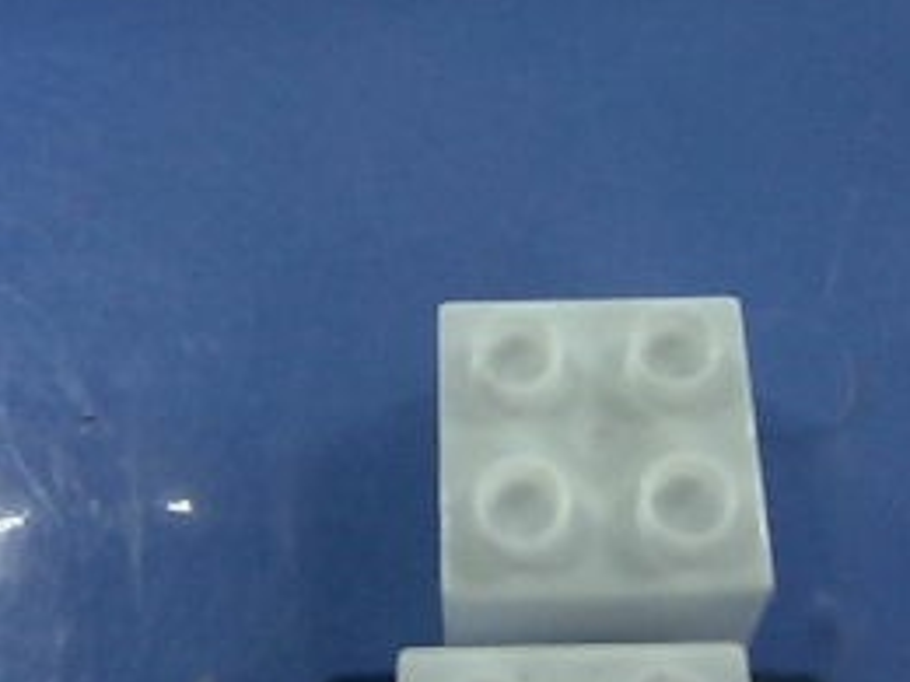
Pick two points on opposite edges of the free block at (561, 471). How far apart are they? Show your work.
Actual size ≈ 3.2 cm
Endpoints: (438, 473), (760, 469)
Size in the image = sqrt((760 - 438)^2 + (473 - 469)^2) = 322 px
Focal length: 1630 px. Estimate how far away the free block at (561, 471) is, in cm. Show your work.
Depth = focal length * actual size / size in the image = 1630 * 3.2 / 322 = 16.2 cm
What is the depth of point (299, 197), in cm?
20.4
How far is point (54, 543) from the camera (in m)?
0.181
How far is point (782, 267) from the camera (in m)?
0.197
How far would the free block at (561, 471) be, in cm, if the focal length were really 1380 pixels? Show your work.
Depth = focal length * actual size / size in the image = 1380 * 3.2 / 322 = 13.7 cm
